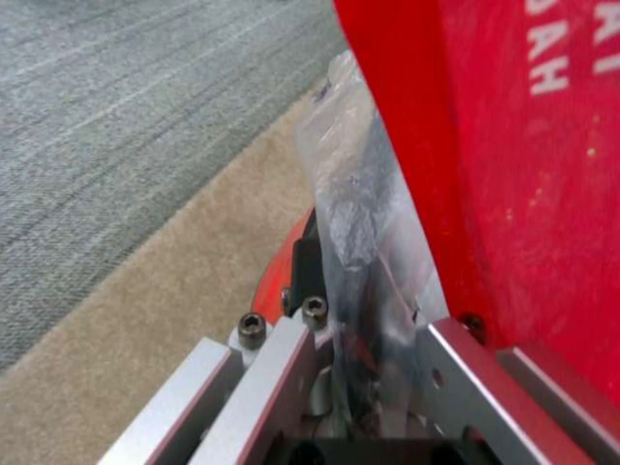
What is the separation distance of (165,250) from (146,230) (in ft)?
0.109

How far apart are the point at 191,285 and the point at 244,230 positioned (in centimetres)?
9.4

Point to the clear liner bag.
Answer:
[361, 214]

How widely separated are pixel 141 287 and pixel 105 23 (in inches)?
16.25

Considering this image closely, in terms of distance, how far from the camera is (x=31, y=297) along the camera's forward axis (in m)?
0.337

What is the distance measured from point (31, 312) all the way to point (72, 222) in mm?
92

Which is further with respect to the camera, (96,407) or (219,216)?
(219,216)

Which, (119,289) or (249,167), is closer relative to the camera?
(119,289)

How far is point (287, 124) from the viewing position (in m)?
0.573

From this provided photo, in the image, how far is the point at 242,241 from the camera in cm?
44.0

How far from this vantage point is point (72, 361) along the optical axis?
320 mm

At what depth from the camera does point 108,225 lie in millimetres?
396

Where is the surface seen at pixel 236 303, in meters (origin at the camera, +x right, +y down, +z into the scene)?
(-0.092, 0.067, 0.397)

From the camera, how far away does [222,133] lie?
52.3 centimetres

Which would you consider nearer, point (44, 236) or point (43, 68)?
point (44, 236)

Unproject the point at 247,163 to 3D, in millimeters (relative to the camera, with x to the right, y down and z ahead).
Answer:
(-99, -84, 507)

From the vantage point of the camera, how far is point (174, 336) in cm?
35.8

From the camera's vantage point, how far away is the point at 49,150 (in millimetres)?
418
